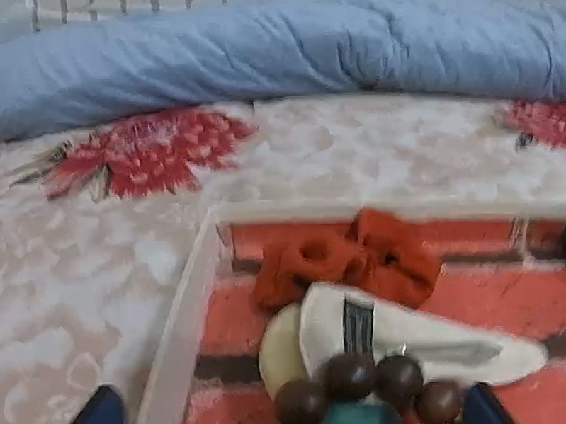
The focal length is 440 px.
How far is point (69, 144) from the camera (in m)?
0.54
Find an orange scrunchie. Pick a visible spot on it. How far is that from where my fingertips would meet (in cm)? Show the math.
Where the fingertips would meet: at (289, 384), depth ≈ 13.1 cm
Orange scrunchie: at (394, 252), depth ≈ 22.1 cm
Forward = object depth - fingertip depth = 22.1 - 13.1 = 9.0 cm
Right of the fingertips ≈ 5.4 cm
Down from the fingertips ≈ -4.4 cm
Total distance = sqrt(forward^2 + right^2 + down^2) = sqrt(9.0^2 + 5.4^2 + (-4.4)^2) = 11.4 cm
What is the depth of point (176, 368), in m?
0.18
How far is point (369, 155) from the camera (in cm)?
40.7
